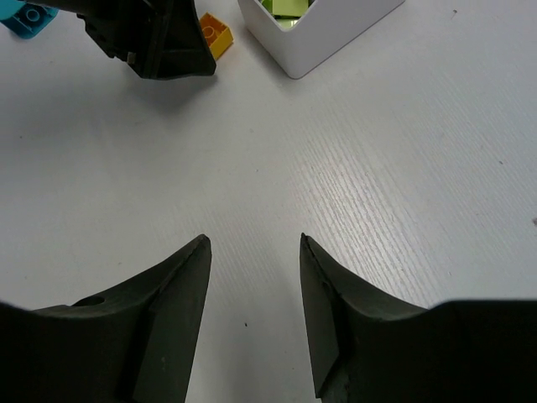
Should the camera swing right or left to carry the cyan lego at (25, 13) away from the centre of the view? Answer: Right
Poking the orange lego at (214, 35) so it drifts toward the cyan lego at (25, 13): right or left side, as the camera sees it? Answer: Right
